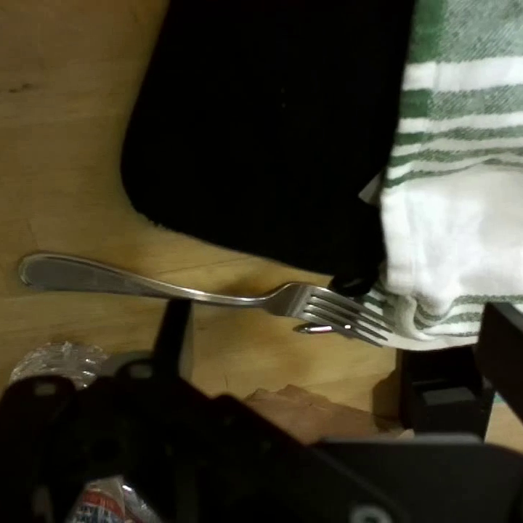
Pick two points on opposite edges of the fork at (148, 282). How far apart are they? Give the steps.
True size ≈ 21.0 cm
Endpoints: (20, 261), (384, 321)
Apparent size = sqrt((384 - 20)^2 + (321 - 261)^2) = 369 px
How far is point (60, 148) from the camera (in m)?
0.23
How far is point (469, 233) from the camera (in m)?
0.29
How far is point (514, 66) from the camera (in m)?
0.23
